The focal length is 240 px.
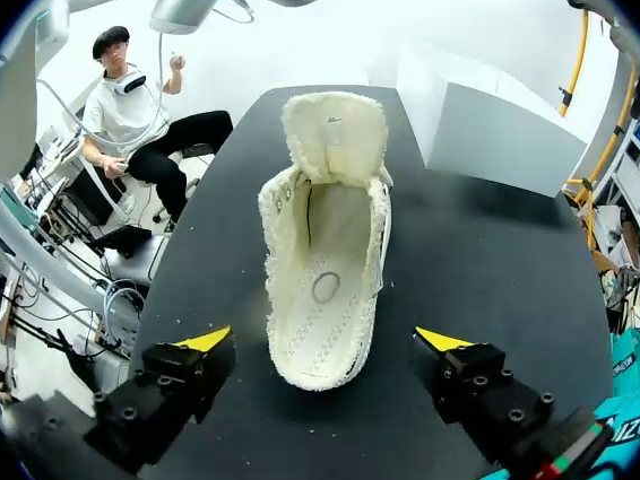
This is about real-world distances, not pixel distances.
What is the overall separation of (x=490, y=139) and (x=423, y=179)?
12.0 cm

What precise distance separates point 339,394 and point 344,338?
0.163ft

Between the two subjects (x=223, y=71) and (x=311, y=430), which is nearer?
(x=311, y=430)

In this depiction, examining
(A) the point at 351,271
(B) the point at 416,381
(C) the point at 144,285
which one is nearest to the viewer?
(B) the point at 416,381

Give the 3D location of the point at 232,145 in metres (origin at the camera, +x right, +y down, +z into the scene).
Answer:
(-0.160, -0.175, 0.391)

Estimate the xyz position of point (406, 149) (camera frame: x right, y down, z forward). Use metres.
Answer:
(0.137, -0.146, 0.343)

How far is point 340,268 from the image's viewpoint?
221 mm

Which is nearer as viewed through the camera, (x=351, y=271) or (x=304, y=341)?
(x=304, y=341)

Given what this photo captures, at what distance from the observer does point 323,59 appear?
1.091 metres

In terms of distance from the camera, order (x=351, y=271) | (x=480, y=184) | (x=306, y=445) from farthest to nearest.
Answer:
(x=480, y=184), (x=351, y=271), (x=306, y=445)

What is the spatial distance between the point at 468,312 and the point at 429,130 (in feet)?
0.827

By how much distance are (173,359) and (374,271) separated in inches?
4.74

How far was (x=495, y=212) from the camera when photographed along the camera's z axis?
0.863 ft

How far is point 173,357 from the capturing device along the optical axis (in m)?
0.065

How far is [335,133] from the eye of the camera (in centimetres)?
19.3

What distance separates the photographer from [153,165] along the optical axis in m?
0.886

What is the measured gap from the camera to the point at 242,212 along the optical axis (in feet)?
0.938

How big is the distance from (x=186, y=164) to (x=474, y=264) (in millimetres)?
1921

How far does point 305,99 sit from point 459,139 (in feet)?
0.722

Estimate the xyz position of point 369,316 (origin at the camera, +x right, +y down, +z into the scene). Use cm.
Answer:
(3.3, 5.1, 15.0)

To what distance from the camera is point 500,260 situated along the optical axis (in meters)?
0.222

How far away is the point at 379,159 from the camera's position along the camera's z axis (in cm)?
16.9

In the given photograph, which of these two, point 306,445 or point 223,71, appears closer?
point 306,445
